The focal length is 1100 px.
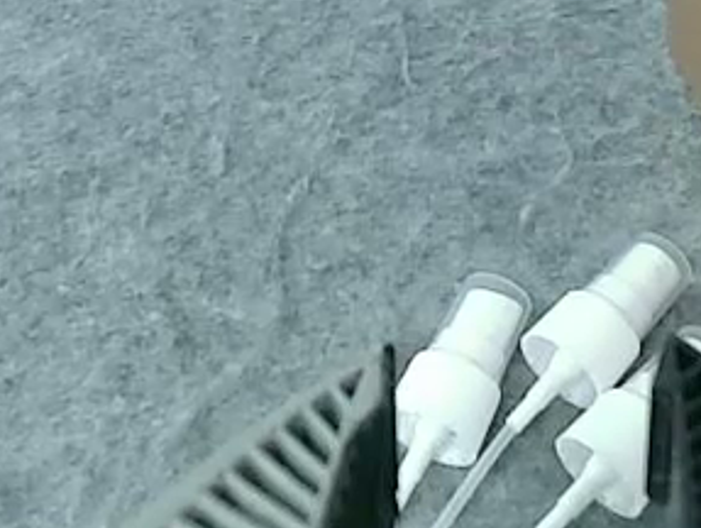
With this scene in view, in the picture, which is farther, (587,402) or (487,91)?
(487,91)

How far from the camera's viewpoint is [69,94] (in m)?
0.357

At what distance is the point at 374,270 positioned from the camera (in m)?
0.294

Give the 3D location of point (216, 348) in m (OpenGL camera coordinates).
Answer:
(-0.033, -0.021, -0.288)

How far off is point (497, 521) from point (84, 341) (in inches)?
4.87

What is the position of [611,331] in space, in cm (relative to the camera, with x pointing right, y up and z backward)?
(5.5, -1.5, -23.1)

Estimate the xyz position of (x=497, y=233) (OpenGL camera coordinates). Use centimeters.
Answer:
(3.9, 0.8, -29.2)

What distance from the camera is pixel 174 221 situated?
316 mm

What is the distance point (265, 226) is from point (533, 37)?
0.341ft

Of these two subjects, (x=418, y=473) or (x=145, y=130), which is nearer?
(x=418, y=473)

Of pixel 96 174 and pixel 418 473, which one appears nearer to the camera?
pixel 418 473

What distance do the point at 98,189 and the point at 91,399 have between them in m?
0.069

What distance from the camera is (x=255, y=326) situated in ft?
0.951

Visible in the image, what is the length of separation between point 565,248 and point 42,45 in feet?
0.631

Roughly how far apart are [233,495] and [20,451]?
0.191m

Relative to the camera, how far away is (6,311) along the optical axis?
0.311 meters

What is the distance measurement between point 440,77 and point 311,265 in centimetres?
7.6

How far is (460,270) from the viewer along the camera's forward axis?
0.288m

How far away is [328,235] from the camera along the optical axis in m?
0.303

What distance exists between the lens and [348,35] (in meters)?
0.351

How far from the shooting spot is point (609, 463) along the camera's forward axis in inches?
8.61
